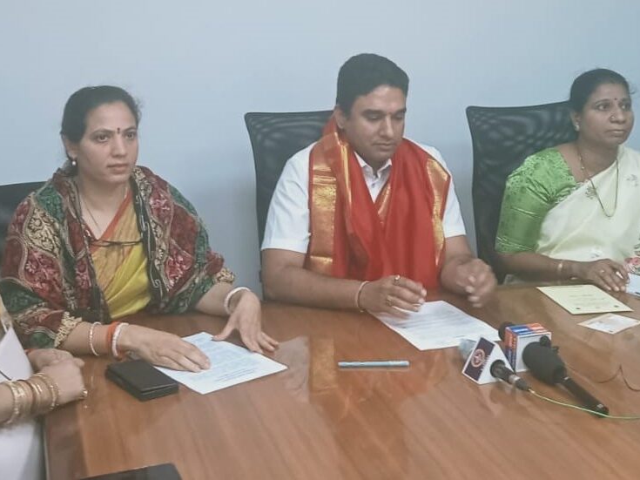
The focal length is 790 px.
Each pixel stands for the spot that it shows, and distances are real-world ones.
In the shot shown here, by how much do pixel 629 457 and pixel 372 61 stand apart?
126cm

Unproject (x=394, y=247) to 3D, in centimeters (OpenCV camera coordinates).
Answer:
(20, 2, 215)

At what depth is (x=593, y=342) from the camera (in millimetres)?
1659

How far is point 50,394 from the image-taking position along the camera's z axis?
1.30 m

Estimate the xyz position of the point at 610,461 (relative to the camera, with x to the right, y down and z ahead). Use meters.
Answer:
(0.42, 0.32, 1.18)

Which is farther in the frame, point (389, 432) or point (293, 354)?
point (293, 354)

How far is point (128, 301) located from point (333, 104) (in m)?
1.26

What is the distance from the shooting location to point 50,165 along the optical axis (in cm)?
255

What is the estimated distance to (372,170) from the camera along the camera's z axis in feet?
7.19

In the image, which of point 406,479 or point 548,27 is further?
point 548,27

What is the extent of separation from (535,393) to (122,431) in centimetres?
70

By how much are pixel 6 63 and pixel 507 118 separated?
1591 mm

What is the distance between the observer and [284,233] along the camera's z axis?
208 centimetres

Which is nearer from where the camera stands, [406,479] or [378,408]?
[406,479]

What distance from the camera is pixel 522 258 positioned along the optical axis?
235 cm

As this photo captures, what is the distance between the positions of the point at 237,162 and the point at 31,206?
114 centimetres

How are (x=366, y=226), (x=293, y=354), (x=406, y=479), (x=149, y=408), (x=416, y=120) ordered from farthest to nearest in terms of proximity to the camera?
(x=416, y=120) > (x=366, y=226) > (x=293, y=354) > (x=149, y=408) > (x=406, y=479)

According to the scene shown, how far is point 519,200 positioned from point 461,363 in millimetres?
1018

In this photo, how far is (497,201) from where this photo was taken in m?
2.56

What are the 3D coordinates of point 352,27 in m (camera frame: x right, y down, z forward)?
(0.11, -0.75, 2.82)

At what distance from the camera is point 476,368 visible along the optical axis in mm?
1446

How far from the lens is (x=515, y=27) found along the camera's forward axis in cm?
304

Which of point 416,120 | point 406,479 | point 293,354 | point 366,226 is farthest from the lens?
point 416,120
